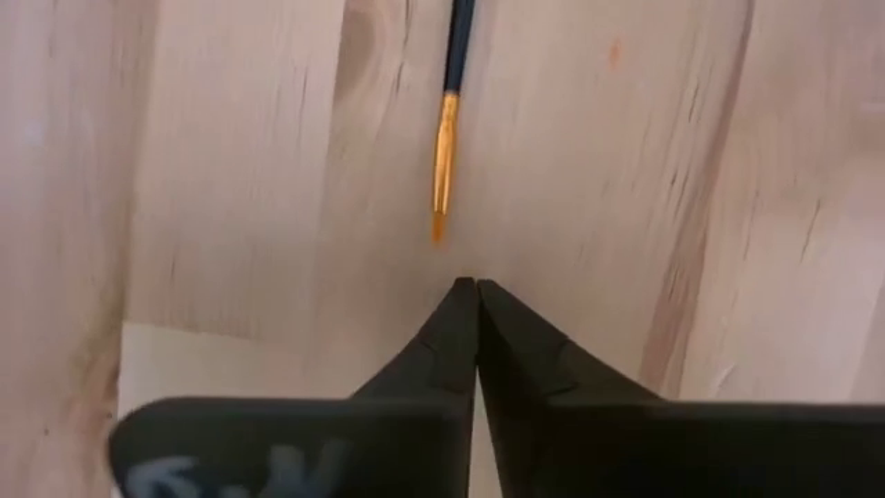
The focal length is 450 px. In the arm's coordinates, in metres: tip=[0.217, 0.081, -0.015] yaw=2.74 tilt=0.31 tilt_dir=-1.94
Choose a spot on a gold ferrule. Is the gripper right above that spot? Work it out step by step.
Gold ferrule: at (444, 163)
Where the gripper would land: (481, 327)
Offset right in the picture ≈ -0.010 m
Offset up in the picture ≈ 0.038 m
Picture right, in the arm's axes = (cos(yaw), sin(yaw)) = (cos(2.74), sin(2.74)) = (-0.920, 0.391)
Picture up, in the arm's axes = (-sin(yaw), cos(yaw)) = (-0.391, -0.920)
Move = offset right × picture right + offset up × picture up = -0.010 × (-0.920, 0.391) + 0.038 × (-0.391, -0.920) = (-0.006, -0.039) m
New position = tip + move = (0.217, 0.081) + (-0.006, -0.039) = (0.211, 0.042) m
Distance to move = √((-0.006)² + (-0.039)²) = 0.039 m
Lined up (within 0.02 m)? 0.039 ≥ 0.02, so no
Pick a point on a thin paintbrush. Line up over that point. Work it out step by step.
Thin paintbrush: at (450, 109)
Where the gripper would land: (481, 327)
Offset right in the picture ≈ -0.008 m
Offset up in the picture ≈ 0.050 m
Picture right, in the arm's axes = (cos(yaw), sin(yaw)) = (cos(2.74), sin(2.74)) = (-0.920, 0.391)
Picture up, in the arm's axes = (-sin(yaw), cos(yaw)) = (-0.391, -0.920)
Move = offset right × picture right + offset up × picture up = -0.008 × (-0.920, 0.391) + 0.050 × (-0.391, -0.920) = (-0.012, -0.049) m
New position = tip + move = (0.217, 0.081) + (-0.012, -0.049) = (0.205, 0.032) m
Distance to move = √((-0.012)² + (-0.049)²) = 0.050 m
Lined up before moving (within 0.02 m)? 0.050 ≥ 0.02, so no
